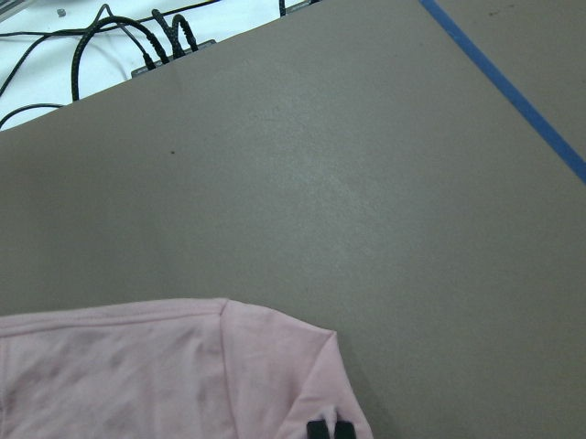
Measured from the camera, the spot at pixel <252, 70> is 12.1 inches away.
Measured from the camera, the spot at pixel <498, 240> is 9.3 inches away.
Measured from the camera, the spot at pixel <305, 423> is 7.7 inches away.
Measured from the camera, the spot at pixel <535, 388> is 7.9 inches away.
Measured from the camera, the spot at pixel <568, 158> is 10.0 inches away.
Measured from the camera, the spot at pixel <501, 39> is 11.8 inches away.
